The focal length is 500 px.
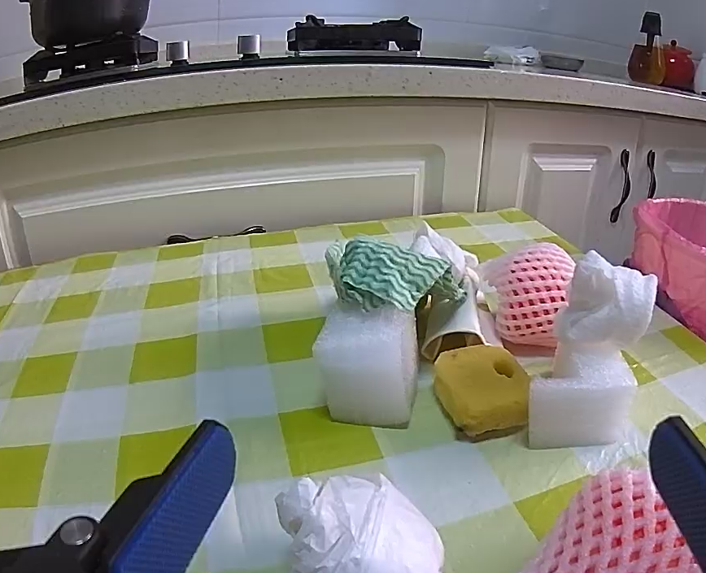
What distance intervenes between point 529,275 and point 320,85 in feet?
1.122

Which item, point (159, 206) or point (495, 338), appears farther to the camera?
point (159, 206)

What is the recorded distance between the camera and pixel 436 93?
58.3 centimetres

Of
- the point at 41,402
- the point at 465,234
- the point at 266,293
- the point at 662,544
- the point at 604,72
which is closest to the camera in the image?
the point at 662,544

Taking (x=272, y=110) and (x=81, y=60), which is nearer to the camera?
(x=272, y=110)

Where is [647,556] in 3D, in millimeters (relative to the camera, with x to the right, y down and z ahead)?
(104, 102, 143)

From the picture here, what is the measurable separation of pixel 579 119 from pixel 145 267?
2.071 ft

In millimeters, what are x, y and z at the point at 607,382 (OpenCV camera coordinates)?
(148, 58, 266)

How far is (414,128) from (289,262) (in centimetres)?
24.7

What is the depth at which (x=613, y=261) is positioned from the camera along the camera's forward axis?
0.814 metres

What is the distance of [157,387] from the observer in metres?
0.353

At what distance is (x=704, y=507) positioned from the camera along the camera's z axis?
0.239ft

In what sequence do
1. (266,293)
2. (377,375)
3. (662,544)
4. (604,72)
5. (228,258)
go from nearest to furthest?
1. (662,544)
2. (377,375)
3. (266,293)
4. (228,258)
5. (604,72)

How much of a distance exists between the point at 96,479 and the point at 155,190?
407 mm

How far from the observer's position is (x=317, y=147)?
61.1 centimetres

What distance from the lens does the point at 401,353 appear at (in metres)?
0.291

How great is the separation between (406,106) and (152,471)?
1.674 feet

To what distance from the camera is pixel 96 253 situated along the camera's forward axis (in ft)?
1.968

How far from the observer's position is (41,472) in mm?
270

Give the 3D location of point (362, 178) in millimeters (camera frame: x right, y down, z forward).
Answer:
(10, -140, 643)

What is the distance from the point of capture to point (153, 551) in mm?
79

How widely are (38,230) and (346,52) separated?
1.731 ft

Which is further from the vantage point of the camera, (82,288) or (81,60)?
(81,60)
